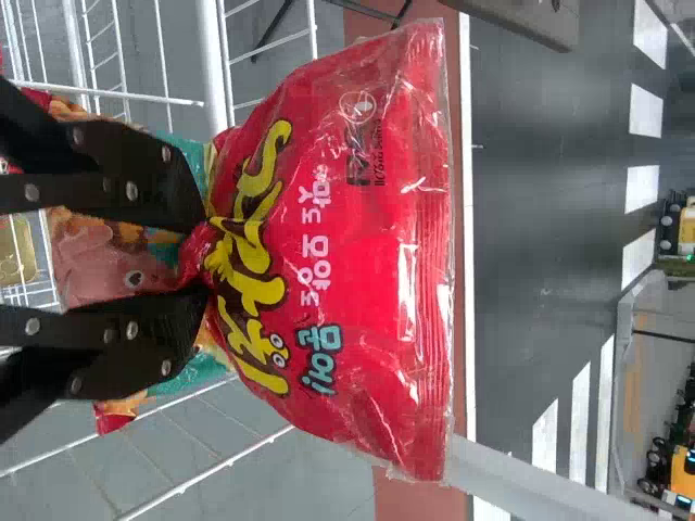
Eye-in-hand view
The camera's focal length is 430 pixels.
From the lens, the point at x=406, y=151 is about 0.5 feet away.
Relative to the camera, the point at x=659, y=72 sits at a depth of 17.8 feet.
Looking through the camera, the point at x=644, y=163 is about 17.2 feet away.
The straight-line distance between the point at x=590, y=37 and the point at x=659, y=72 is 8.5 feet.
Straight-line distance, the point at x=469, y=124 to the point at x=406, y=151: 7.9 feet.
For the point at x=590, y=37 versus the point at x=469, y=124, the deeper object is the point at x=590, y=37.
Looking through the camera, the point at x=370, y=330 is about 0.5 feet away.
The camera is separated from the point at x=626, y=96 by 14.7 feet.
